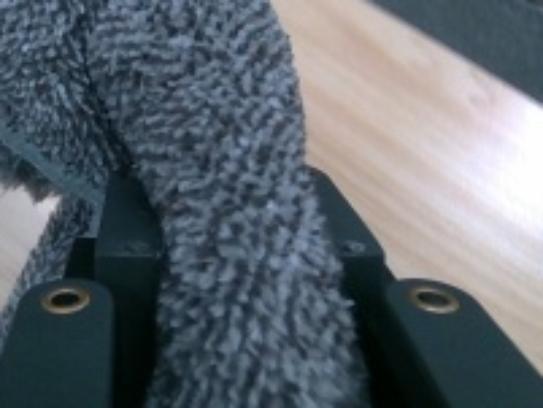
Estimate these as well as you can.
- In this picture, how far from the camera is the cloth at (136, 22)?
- About 100 millimetres.
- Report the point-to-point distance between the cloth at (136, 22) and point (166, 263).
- About 46 millimetres.
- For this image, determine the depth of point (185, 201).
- About 85 millimetres.
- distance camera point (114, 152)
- About 101 millimetres.
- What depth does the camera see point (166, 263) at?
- About 81 millimetres.
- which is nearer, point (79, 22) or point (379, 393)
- Point (379, 393).
